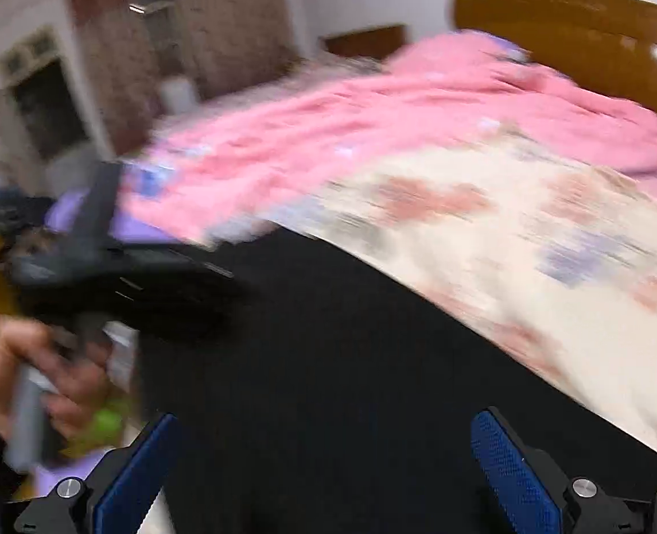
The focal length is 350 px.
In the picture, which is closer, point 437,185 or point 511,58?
point 437,185

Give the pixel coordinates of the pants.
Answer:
(352, 394)

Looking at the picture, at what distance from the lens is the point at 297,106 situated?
3.313 feet

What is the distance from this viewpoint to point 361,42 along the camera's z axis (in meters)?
2.708

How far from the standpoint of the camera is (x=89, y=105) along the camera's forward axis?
2594mm

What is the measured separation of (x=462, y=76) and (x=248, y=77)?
308.3 cm

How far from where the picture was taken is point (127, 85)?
8.984 ft

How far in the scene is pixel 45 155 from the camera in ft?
8.607

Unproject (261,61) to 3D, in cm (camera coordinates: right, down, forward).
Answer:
(-71.5, -229.6, 340.3)

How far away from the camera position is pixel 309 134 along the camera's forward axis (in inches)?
31.16

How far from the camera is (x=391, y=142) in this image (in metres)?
0.680

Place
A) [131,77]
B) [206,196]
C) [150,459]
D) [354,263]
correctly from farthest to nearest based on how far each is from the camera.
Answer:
[131,77], [206,196], [354,263], [150,459]

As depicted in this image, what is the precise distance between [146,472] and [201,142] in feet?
2.784

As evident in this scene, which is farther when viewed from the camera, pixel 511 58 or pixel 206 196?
pixel 511 58

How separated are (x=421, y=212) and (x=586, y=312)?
0.198m

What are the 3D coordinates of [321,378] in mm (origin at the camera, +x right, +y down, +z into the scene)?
(-4, 62, 191)

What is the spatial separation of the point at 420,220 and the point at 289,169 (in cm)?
34.4

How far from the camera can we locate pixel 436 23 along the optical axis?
1892mm
